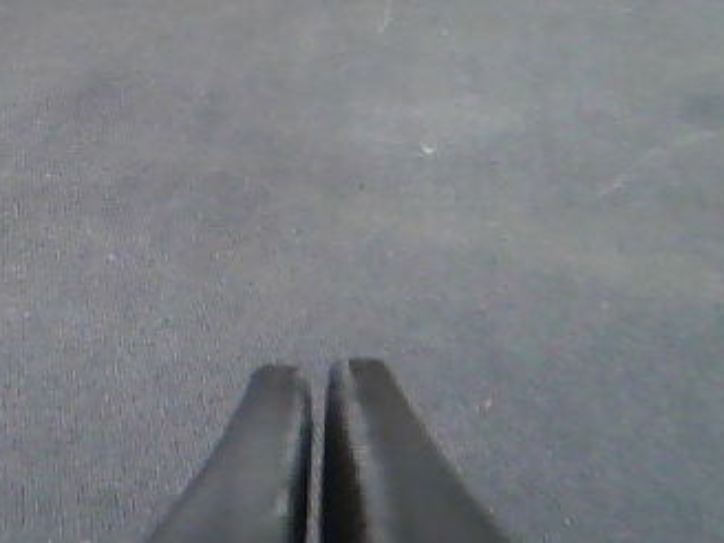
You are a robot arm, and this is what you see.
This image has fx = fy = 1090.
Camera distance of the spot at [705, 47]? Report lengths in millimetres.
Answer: ~637 millimetres.
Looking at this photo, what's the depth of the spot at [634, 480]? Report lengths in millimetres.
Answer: ~342 millimetres.
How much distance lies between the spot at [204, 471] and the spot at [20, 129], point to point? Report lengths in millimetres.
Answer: ~465 millimetres.
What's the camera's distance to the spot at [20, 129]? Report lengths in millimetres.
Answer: ~524 millimetres.
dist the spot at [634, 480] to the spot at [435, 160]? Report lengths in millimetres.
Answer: ~208 millimetres.
